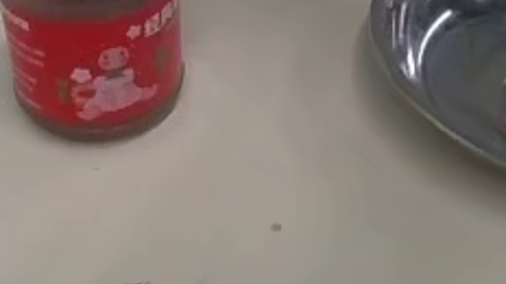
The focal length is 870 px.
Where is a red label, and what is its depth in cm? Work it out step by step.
Position in the image: (83, 73)
Endpoints: (13, 73), (180, 52)
Size in the image = sqrt((180 - 13)^2 + (73 - 52)^2) = 168 px
Physical size: about 5.3 cm
Depth = focal length * physical size / size in the image = 870 * 5.3 / 168 = 27.4 cm
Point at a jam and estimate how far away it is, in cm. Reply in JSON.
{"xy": [92, 14], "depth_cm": 24.9}
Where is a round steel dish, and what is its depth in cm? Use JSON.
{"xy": [489, 25], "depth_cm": 32.3}
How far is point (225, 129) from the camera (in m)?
0.287
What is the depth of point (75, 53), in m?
0.255
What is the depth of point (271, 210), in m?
0.259
